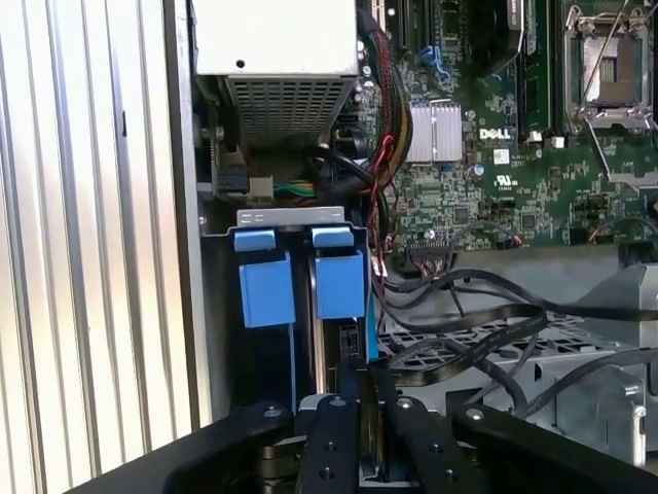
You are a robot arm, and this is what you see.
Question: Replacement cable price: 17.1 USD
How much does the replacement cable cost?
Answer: The replacement cable costs 17.1 USD.

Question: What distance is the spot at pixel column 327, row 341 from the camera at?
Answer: 0.18 meters

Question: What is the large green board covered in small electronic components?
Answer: It is a computer motherboard.

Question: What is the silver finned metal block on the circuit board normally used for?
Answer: It is a heatsink, used to carry heat away from a chip.

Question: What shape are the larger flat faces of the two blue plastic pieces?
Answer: Roughly rectangular

